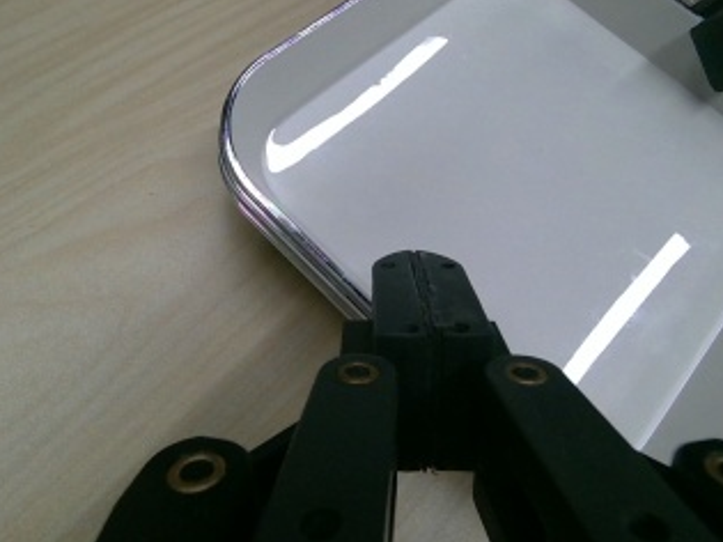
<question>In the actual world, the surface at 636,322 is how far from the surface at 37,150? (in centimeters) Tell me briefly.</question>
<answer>18.4 centimetres or so.</answer>
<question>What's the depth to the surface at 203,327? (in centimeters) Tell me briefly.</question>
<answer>13.1 centimetres.</answer>
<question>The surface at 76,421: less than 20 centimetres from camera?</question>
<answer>yes</answer>
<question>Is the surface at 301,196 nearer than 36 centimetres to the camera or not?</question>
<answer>yes</answer>
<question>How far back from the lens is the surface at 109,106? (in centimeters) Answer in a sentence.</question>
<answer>It's about 15.6 centimetres away.</answer>
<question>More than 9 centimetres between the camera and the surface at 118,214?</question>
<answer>yes</answer>
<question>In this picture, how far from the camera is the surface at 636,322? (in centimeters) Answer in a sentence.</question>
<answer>I'd say 14.9 centimetres.</answer>
